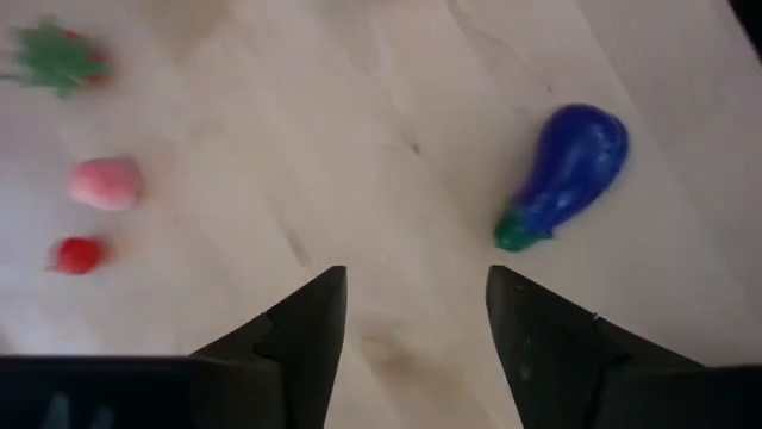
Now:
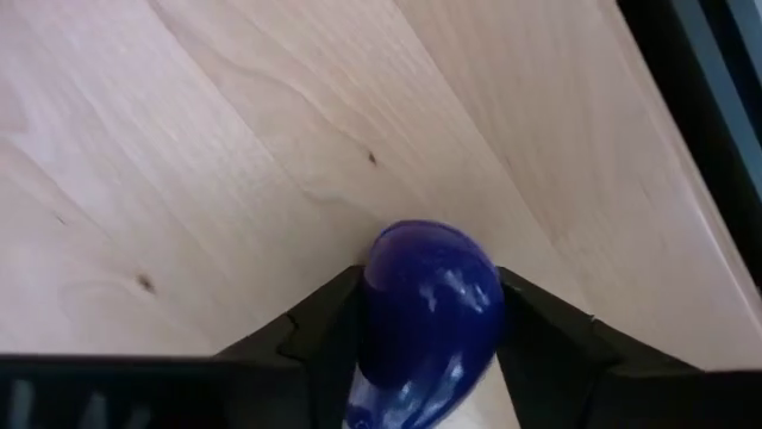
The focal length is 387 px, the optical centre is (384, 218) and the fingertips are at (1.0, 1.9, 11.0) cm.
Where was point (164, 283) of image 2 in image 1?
[425, 149]
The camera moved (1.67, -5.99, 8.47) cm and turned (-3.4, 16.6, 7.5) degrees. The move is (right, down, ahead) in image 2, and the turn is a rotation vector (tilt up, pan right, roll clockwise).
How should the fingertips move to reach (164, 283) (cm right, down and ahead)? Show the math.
Match in image 1: (425, 149)
Lens distortion: small
Without the rotation = (425, 149) rotated by (3.4, -16.6, -7.5) degrees = (301, 126)
Parallax in y = 126 - 283 = -157 px
Pixels from centre = 126 - 218 = -92 px
Depth = (focal length * move down - pixels from centre * move ahead) / parallax = (387 * (-5.99) - (-92) * 8.47) / (-157) = (-2318.13 - (-779.24)) / (-157) = -1538.89 / (-157) = 9.8 cm
Right of the camera = (x - centre x) * depth / focal length = (164 - 384) * 9.8 / 387 = -5.6 cm
Down from the camera = (y - centre y) * depth / focal length = (283 - 218) * 9.8 / 387 = 1.6 cm
From the fingertips = (right, down, depth) - fingertips = (-5.6, 1.6, 9.8) - (1.0, 1.9, 11.0) = (-6.6, -0.3, -1.2) cm
Between the fingers? no
